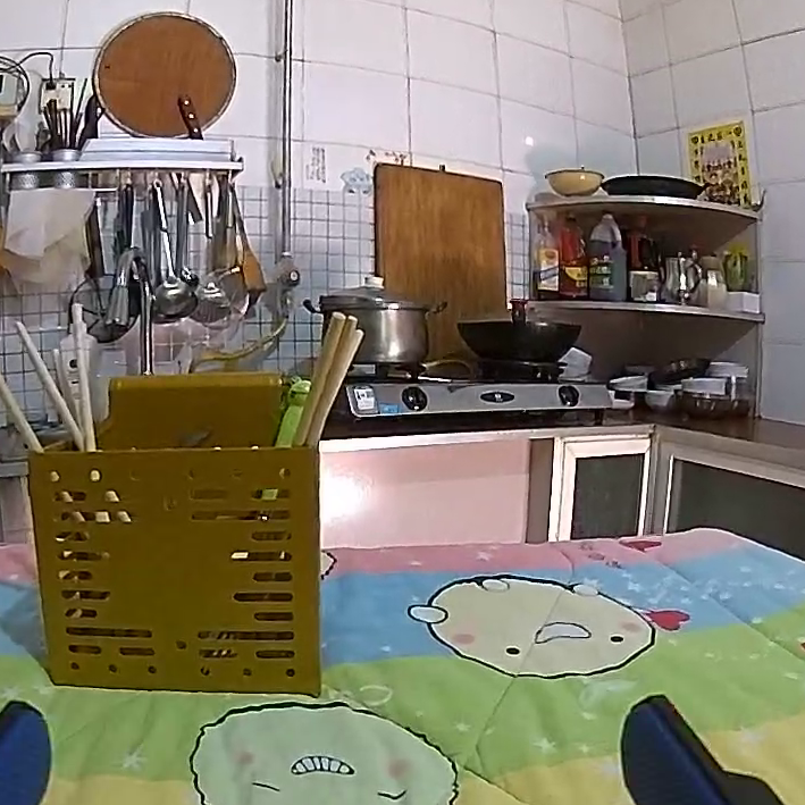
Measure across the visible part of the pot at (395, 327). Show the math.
Real span ≈ 25.9 cm
Edge pixels: (320, 299), (428, 347)
Span in the image = √((428 − 320)² + (347 − 299)²) = 118 px
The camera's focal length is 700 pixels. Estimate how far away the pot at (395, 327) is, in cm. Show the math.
Depth = focal length × real span / span in the image = 700 × 25.9 / 118 = 153.6 cm
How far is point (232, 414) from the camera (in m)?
0.408
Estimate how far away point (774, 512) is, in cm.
129.1
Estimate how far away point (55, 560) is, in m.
0.347
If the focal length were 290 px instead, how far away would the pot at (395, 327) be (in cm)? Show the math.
Depth = focal length × real span / span in the image = 290 × 25.9 / 118 = 63.7 cm
